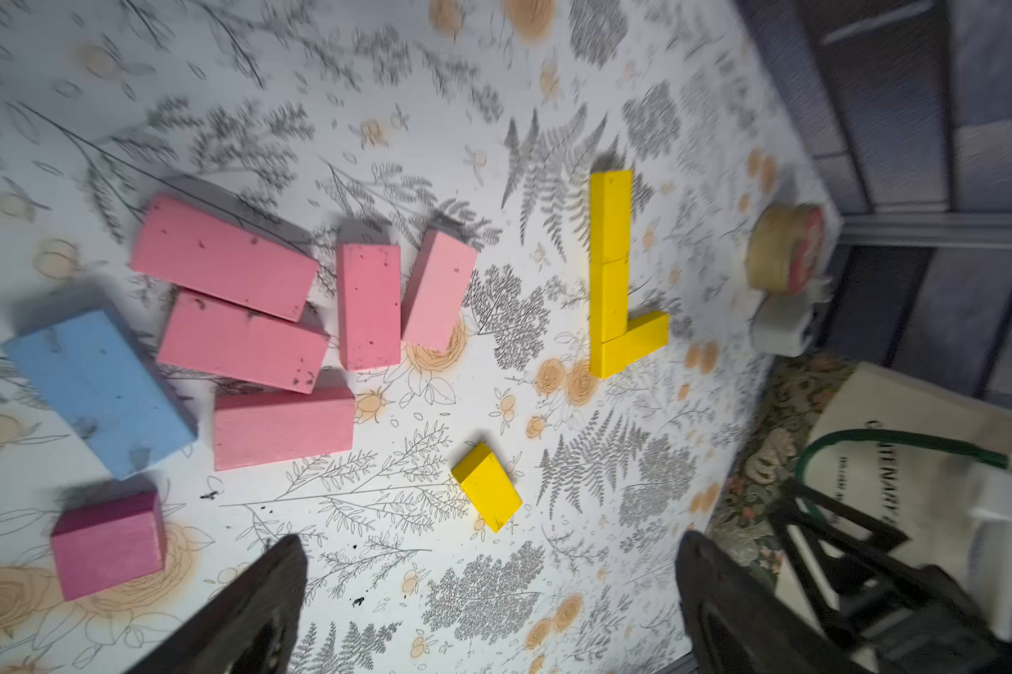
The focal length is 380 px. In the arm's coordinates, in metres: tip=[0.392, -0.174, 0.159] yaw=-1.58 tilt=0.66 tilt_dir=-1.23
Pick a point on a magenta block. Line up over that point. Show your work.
Magenta block: pixel (194, 251)
Going straight down, the gripper lands at: (333, 380)
Offset right in the picture: about -0.050 m
Offset up in the picture: about 0.066 m
Picture right, in the arm's axes = (cos(yaw), sin(yaw)) = (cos(-1.58), sin(-1.58)) = (-0.009, -1.000)
Picture up, in the arm's axes = (-sin(yaw), cos(yaw)) = (1.000, -0.009)
Move = offset right * picture right + offset up * picture up = -0.050 * (-0.009, -1.000) + 0.066 * (1.000, -0.009) = (0.066, 0.049) m
Goal = tip + move = (0.392, -0.174) + (0.066, 0.049) = (0.458, -0.125) m
Distance to move = sqrt(0.066^2 + 0.049^2) = 0.082 m
Lined up to begin with (within 0.02 m)? 0.082 >= 0.02, so no
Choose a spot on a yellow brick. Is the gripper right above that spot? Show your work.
Yellow brick: pixel (482, 478)
Going straight down, the gripper lands at: (333, 380)
Offset right in the picture: about 0.087 m
Offset up in the picture: about -0.083 m
Picture right, in the arm's axes = (cos(yaw), sin(yaw)) = (cos(-1.58), sin(-1.58)) = (-0.009, -1.000)
Picture up, in the arm's axes = (-sin(yaw), cos(yaw)) = (1.000, -0.009)
Move = offset right * picture right + offset up * picture up = 0.087 * (-0.009, -1.000) + (-0.083) * (1.000, -0.009) = (-0.084, -0.086) m
Goal = tip + move = (0.392, -0.174) + (-0.084, -0.086) = (0.308, -0.260) m
Distance to move = sqrt((-0.084)^2 + (-0.086)^2) = 0.120 m
Lined up (within 0.02 m)? 0.120 >= 0.02, so no
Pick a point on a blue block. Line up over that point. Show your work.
Blue block: pixel (81, 359)
Going straight down, the gripper lands at: (333, 380)
Offset right in the picture: about -0.087 m
Offset up in the picture: about 0.031 m
Picture right, in the arm's axes = (cos(yaw), sin(yaw)) = (cos(-1.58), sin(-1.58)) = (-0.009, -1.000)
Picture up, in the arm's axes = (-sin(yaw), cos(yaw)) = (1.000, -0.009)
Move = offset right * picture right + offset up * picture up = -0.087 * (-0.009, -1.000) + 0.031 * (1.000, -0.009) = (0.032, 0.087) m
Goal = tip + move = (0.392, -0.174) + (0.032, 0.087) = (0.424, -0.087) m
Distance to move = sqrt(0.032^2 + 0.087^2) = 0.093 m
Lined up to begin with (within 0.02 m)? 0.093 >= 0.02, so no
